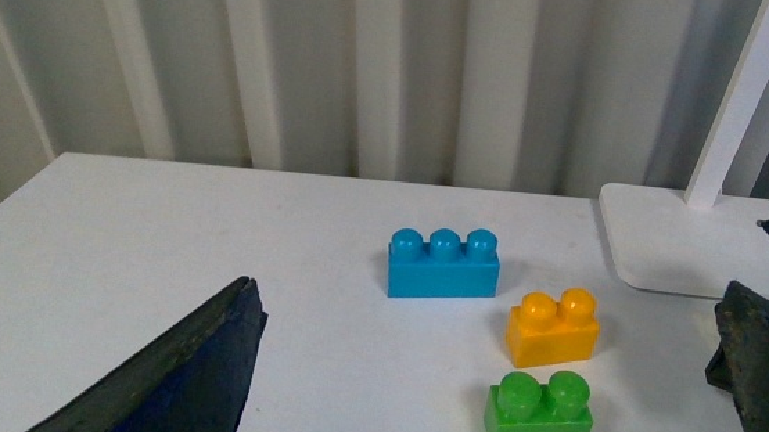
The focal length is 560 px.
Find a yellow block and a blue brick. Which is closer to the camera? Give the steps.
Yellow block: pixel (550, 327), depth ≈ 42.0 cm
Blue brick: pixel (442, 262), depth ≈ 47.8 cm
Comparison: 42.0 < 47.8
Answer: yellow block
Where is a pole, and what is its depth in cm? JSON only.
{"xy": [766, 35], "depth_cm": 49.5}
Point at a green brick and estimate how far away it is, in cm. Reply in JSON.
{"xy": [539, 414], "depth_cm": 35.9}
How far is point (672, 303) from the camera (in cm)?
51.5
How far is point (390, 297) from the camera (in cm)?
49.8
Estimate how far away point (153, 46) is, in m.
0.635
